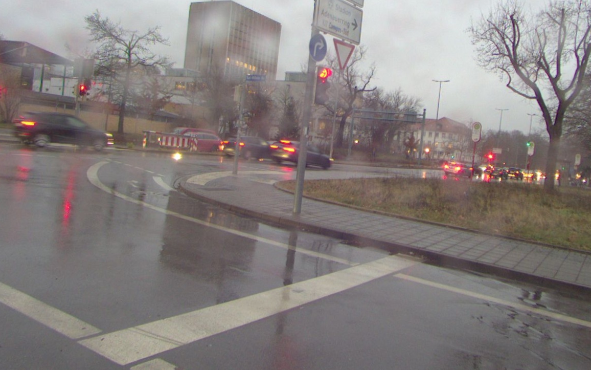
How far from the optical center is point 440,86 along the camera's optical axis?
71261 mm

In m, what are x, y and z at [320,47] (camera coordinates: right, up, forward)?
(0.57, 2.91, 10.96)

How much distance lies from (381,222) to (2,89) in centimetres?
4354

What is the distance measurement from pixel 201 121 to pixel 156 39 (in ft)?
78.6

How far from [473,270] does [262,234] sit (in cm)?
356

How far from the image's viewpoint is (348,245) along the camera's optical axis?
9.00m

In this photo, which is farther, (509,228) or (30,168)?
(30,168)

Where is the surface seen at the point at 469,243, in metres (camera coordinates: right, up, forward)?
(3.38, -1.08, 9.70)

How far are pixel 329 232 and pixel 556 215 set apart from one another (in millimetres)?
7643

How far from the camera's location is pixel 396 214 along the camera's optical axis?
12.0m

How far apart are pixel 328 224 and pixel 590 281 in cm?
466

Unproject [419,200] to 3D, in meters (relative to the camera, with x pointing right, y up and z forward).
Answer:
(3.60, -0.42, 14.39)

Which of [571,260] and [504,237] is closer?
[571,260]

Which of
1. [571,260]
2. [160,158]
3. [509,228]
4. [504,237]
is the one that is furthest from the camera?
[160,158]

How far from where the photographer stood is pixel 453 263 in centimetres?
833

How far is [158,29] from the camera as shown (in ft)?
178

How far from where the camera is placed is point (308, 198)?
13800 mm

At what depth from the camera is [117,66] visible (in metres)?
50.9

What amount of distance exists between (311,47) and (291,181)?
22.6 feet

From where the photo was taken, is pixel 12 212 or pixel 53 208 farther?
pixel 53 208

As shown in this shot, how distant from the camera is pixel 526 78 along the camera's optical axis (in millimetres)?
24478

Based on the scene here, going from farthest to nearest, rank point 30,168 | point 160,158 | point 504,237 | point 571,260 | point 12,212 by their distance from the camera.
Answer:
point 160,158 > point 30,168 > point 504,237 > point 571,260 > point 12,212

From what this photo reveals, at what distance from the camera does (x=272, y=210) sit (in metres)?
11.2
